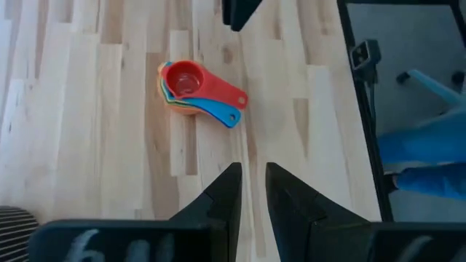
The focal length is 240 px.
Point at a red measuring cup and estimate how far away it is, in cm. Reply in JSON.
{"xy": [193, 83], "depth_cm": 38.2}
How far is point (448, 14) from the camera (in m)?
1.67
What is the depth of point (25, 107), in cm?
39.1
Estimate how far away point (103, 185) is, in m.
0.38
